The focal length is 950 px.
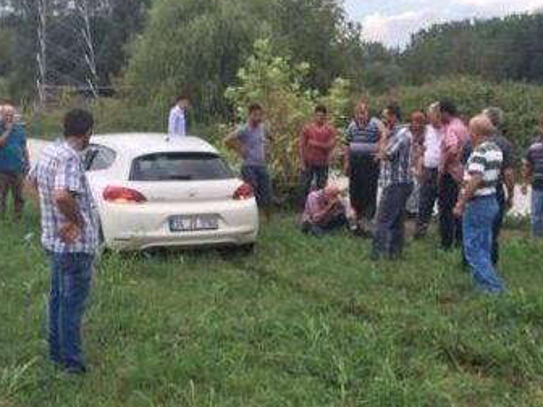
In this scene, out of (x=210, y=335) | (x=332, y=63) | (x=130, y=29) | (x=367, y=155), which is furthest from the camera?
(x=130, y=29)

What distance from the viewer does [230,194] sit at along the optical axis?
10.1 meters

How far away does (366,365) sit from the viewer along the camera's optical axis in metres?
5.97

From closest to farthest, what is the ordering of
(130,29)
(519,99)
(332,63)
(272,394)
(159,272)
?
(272,394)
(159,272)
(519,99)
(332,63)
(130,29)

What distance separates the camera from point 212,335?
6750mm

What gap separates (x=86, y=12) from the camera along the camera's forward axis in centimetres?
5337

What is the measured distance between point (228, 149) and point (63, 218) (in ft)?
26.9

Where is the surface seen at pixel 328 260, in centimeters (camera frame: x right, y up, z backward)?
(59, -59, -981)

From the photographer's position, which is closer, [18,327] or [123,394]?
[123,394]

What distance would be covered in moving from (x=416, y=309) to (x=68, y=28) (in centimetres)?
5145

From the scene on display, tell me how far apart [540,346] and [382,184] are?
154 inches

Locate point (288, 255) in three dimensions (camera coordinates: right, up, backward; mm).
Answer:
(185, -574, -10351)

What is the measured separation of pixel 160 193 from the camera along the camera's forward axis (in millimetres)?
9714

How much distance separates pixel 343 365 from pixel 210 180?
456 centimetres

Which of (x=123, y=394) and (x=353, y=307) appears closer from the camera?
(x=123, y=394)

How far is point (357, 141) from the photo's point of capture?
1236cm

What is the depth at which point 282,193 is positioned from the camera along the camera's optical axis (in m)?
15.1

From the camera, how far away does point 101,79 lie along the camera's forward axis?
58758 mm

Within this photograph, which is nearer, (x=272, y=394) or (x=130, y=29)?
(x=272, y=394)

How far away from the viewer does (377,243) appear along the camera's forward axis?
32.7ft

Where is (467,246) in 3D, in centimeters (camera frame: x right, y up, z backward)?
(169, -37, -818)

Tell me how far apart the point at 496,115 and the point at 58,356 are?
4.72 metres

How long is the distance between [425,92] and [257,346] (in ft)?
74.8
